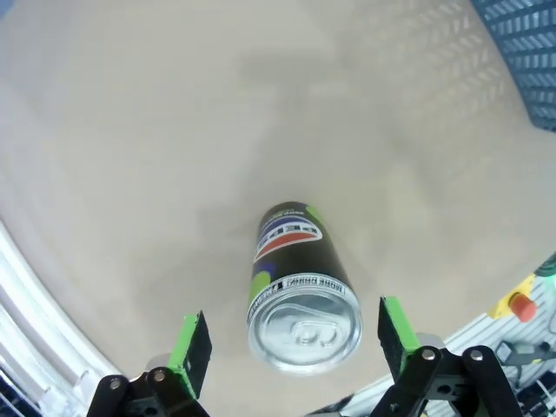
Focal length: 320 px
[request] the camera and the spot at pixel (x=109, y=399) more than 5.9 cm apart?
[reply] yes
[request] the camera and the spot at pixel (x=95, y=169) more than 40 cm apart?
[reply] no
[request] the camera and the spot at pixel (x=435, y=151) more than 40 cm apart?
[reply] no
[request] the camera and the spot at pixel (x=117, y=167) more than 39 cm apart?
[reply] no
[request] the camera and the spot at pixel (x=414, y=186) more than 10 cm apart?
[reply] yes
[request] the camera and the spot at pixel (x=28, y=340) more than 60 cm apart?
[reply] no
